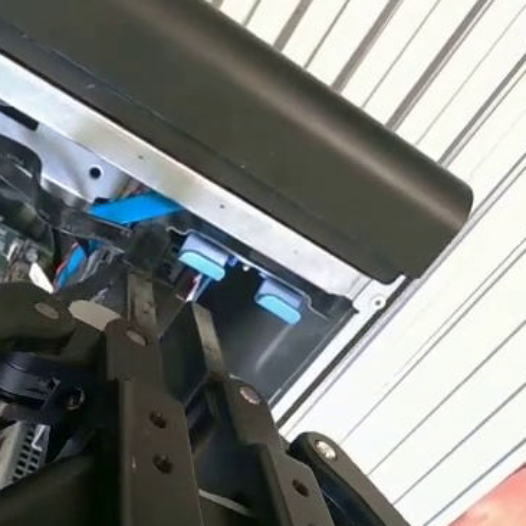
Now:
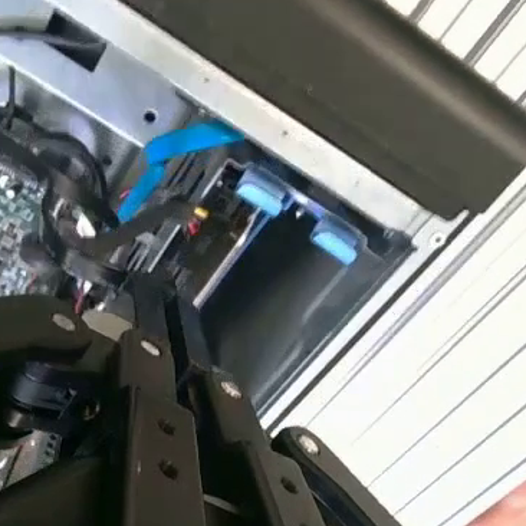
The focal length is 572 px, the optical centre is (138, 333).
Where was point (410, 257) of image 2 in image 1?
[353, 319]
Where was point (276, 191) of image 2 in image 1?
[219, 255]
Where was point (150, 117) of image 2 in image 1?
[95, 172]
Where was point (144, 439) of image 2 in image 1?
on the gripper
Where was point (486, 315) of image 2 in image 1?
[439, 340]
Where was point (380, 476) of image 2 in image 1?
hidden
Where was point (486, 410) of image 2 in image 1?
[443, 430]
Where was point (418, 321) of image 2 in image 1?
[374, 348]
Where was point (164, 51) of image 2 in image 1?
[97, 130]
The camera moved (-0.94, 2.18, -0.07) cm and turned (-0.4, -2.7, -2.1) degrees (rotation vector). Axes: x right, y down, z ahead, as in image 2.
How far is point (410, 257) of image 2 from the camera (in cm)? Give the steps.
Same point in image 1: (353, 319)
Lens distortion: small
Without the rotation = (353, 319) rotated by (0.4, 2.7, 2.1) degrees = (385, 323)
Shift in y = 323 − 257 = 66 px
Pixels from centre = 323 − 333 = -10 px
Depth = (focal length × move down − pixels from centre × move ahead) ÷ shift = (572 × 2.18 − (-10) × (-0.07)) ÷ 66 = (1246.96 − 0.7) ÷ 66 = 1246.26 ÷ 66 = 18.9 cm
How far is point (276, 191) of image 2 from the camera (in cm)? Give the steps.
Same point in image 1: (219, 255)
Lens distortion: small
Without the rotation = (219, 255) rotated by (0.4, 2.7, 2.1) degrees = (250, 254)
Shift in y = 254 − 191 = 63 px
Pixels from centre = 254 − 333 = -79 px
Depth = (focal length × move down − pixels from centre × move ahead) ÷ shift = (572 × 2.18 − (-79) × (-0.07)) ÷ 63 = (1246.96 − 5.53) ÷ 63 = 1241.43 ÷ 63 = 19.7 cm
